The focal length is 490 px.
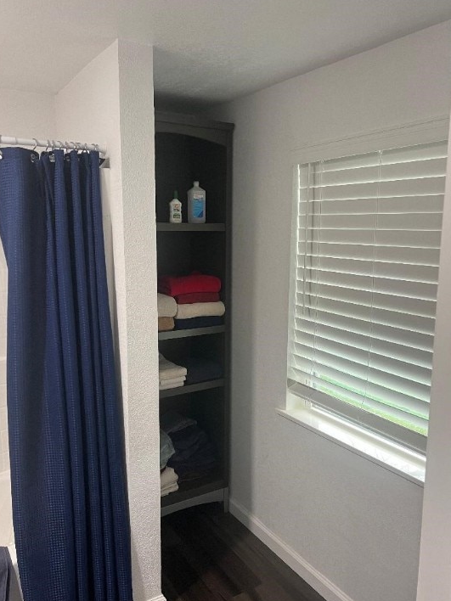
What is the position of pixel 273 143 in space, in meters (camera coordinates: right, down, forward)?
(0.23, -0.74, 2.32)

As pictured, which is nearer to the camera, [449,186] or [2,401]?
[449,186]

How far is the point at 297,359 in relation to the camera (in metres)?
2.31

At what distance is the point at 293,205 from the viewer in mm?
2223

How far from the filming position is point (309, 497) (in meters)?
2.25

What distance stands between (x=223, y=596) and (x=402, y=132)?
2.08 meters

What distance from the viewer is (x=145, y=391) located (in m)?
1.93

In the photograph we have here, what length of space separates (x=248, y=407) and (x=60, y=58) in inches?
73.1

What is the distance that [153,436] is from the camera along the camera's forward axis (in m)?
1.98

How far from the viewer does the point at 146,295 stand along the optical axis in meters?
1.88

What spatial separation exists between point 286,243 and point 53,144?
109cm

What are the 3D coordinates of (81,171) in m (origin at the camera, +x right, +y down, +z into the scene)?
(-0.53, -0.47, 1.79)

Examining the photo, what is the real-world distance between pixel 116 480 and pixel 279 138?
5.40 feet

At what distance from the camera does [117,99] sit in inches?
68.5

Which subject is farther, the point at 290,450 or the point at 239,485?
the point at 239,485

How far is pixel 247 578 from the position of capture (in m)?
2.29

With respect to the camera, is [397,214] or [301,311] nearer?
[397,214]

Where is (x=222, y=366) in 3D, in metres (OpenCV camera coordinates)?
(-0.02, 0.36, 2.63)

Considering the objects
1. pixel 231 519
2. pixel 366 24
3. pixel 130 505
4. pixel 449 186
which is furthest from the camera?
pixel 231 519

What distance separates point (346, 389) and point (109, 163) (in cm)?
133

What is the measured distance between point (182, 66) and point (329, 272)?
104 cm

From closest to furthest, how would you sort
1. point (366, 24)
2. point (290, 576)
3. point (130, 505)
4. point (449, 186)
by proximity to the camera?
1. point (449, 186)
2. point (366, 24)
3. point (130, 505)
4. point (290, 576)

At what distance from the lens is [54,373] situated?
5.73ft
